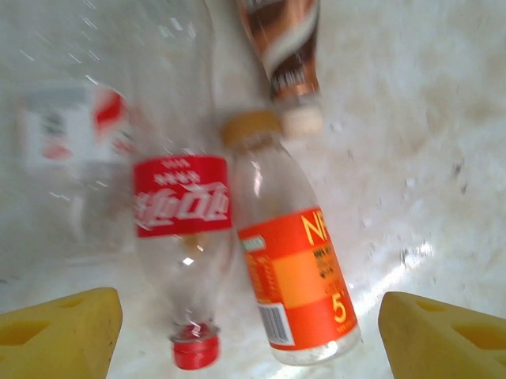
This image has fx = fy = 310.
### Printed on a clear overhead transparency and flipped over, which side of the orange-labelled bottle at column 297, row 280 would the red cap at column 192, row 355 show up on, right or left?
right

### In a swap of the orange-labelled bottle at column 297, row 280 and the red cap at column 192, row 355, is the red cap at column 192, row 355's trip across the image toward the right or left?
right

